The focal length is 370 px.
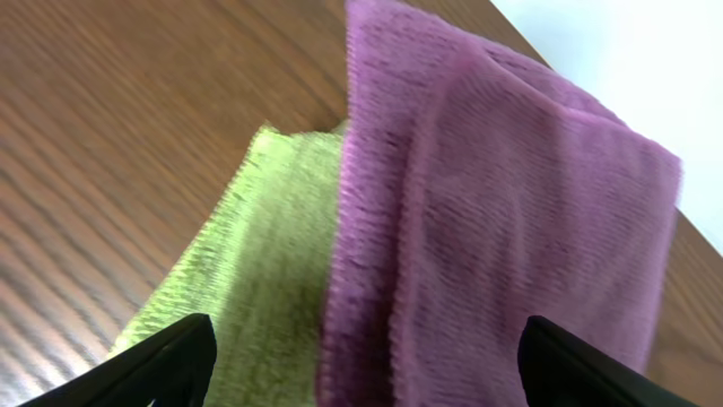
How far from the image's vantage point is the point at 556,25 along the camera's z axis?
0.274 m

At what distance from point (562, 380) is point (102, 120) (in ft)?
0.732

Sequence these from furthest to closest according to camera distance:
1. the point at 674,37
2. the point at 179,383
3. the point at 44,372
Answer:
the point at 674,37, the point at 44,372, the point at 179,383

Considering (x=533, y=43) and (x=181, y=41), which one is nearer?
(x=181, y=41)

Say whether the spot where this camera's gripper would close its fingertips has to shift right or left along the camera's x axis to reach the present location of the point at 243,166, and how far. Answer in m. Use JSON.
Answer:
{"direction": "left", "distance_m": 0.064}

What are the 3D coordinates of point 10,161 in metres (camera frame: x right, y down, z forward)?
(-0.169, -0.021, 0.174)

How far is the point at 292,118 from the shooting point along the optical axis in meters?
0.213

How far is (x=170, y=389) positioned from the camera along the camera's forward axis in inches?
3.07

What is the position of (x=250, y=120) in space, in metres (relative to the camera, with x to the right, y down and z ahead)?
(-0.065, -0.047, 0.207)

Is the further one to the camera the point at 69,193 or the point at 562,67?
the point at 562,67

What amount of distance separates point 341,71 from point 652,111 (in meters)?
0.238

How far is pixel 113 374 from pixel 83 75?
0.620 feet

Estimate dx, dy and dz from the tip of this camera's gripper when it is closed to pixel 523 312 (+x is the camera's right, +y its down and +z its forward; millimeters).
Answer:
(68, 12, 59)

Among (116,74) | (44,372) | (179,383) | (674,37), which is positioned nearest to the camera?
(179,383)

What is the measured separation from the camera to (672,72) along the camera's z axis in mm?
259

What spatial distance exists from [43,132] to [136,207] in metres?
0.057

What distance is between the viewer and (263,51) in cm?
21.5

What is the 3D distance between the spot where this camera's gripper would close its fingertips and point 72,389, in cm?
5.9

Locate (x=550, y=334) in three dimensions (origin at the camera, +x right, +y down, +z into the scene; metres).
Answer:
(0.041, 0.029, 0.081)

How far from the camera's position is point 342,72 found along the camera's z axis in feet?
0.742

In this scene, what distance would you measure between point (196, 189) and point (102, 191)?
0.143ft

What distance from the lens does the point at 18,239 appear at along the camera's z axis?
0.170 m

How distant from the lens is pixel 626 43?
0.265 meters

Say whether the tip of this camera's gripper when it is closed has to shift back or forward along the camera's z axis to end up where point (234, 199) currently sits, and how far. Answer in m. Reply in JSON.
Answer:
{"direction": "forward", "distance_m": 0.093}

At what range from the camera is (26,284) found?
0.168 m

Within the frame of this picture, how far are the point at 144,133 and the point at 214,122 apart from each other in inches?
1.39

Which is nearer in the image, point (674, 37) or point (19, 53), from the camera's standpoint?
point (19, 53)
